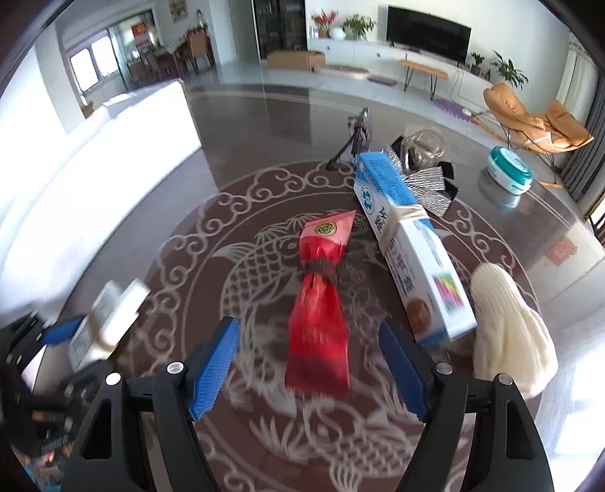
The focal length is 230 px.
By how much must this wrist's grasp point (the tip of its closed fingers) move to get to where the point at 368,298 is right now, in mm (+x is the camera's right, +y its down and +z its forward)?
(41, -11, 24)

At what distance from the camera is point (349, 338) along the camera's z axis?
14.1 cm

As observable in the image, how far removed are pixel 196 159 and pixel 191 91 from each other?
458 mm

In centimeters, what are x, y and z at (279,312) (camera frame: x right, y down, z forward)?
(-1.8, 3.4, 15.1)

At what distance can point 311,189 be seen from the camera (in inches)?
8.23

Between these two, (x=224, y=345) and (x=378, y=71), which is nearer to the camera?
(x=224, y=345)

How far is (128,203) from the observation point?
0.208 metres

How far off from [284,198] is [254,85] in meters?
0.405

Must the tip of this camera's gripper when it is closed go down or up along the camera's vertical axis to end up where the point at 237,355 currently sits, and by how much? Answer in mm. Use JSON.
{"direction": "down", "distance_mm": 24}

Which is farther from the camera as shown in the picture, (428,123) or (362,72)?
(362,72)

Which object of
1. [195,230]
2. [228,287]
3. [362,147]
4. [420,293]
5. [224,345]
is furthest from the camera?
[362,147]

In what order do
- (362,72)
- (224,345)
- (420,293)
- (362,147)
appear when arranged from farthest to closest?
(362,72)
(362,147)
(420,293)
(224,345)

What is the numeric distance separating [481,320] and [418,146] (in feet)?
0.485

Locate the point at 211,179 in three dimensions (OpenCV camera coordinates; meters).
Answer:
(-0.102, -0.088, 0.227)

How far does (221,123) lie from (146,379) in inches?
14.29

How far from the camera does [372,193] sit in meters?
0.159

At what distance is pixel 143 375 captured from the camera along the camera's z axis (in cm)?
12.7

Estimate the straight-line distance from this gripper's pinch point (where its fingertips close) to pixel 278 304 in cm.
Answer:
3.2

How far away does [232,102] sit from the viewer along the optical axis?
35.6 cm

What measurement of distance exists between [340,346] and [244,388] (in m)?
0.066

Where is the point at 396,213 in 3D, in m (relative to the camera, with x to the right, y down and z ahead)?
(0.055, -0.029, 0.134)

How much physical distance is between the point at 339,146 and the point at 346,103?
5.79 inches

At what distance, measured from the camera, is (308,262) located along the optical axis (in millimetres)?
146

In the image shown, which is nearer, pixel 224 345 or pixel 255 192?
pixel 224 345

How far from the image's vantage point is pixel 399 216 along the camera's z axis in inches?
5.21

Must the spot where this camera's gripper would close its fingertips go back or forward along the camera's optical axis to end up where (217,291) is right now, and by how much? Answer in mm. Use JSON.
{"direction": "forward", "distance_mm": 31}

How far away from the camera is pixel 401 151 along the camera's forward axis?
180mm
